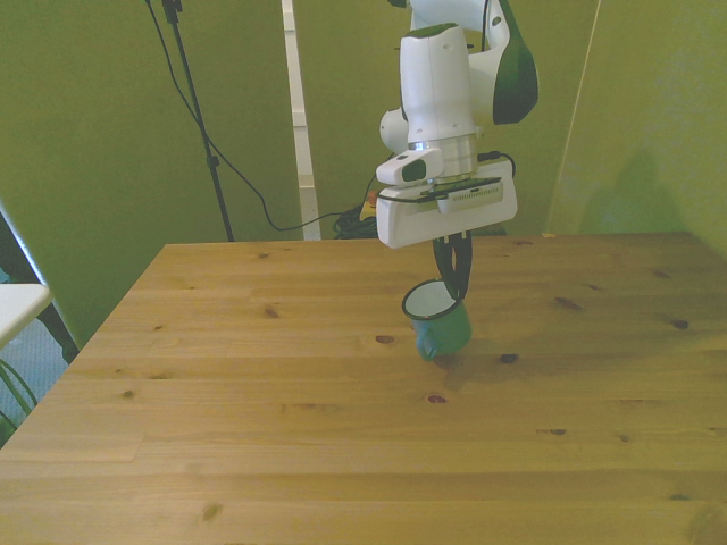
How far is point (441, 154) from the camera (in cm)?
53.8
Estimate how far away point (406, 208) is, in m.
0.566
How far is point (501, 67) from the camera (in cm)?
57.0
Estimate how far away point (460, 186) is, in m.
0.581
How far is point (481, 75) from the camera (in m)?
0.577
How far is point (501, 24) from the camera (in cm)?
61.9
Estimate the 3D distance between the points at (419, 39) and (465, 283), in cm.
31.6
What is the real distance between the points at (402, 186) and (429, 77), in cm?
12.7
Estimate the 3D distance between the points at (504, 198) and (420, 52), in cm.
21.9
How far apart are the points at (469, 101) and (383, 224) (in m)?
0.180
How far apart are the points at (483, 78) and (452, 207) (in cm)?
17.0
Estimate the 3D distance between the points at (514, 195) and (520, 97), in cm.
12.6
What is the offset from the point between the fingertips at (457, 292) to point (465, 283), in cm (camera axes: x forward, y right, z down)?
-1.2, 0.9, -1.3
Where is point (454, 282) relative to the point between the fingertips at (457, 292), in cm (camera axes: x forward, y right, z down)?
-1.8, -0.7, -1.5
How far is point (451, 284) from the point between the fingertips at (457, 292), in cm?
2.5
